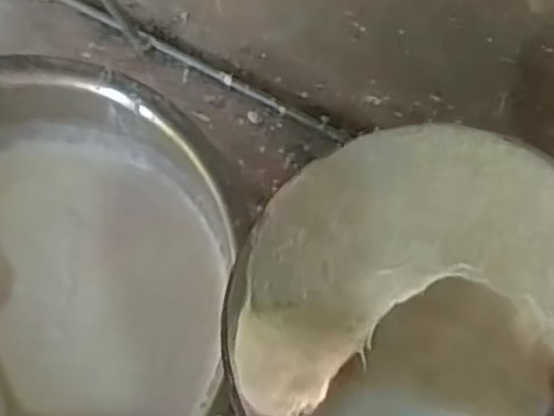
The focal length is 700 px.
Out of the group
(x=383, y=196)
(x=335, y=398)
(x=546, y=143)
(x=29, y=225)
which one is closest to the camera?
(x=335, y=398)

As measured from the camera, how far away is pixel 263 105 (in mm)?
1652

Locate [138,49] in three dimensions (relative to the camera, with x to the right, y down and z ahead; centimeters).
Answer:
(-32.5, -37.8, 174.6)

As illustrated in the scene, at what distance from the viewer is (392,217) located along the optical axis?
67.0cm

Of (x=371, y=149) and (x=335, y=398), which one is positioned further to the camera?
(x=371, y=149)

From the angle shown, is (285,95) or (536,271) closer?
(536,271)

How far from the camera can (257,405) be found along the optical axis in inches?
24.65

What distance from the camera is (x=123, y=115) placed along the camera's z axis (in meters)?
0.87

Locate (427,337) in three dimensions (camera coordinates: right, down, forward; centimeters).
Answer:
(13.8, 11.9, 62.4)

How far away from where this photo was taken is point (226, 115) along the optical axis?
5.503 ft

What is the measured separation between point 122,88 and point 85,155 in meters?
0.15

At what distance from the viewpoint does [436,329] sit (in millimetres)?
625

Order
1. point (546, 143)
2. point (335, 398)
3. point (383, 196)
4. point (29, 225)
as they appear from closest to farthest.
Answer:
point (335, 398) → point (383, 196) → point (29, 225) → point (546, 143)

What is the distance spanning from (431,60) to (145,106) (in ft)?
3.30

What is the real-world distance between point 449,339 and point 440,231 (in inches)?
4.12

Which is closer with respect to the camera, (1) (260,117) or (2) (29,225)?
(2) (29,225)

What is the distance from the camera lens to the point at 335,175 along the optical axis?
0.70 meters

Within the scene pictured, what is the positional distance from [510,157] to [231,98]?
1.06 meters

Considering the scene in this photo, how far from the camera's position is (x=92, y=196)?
94.0cm

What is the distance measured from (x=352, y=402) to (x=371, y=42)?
48.45 inches

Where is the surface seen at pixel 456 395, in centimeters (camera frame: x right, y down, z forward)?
(16.1, 16.7, 60.4)

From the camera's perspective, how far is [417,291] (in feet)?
2.10

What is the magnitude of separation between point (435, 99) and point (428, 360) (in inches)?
43.35
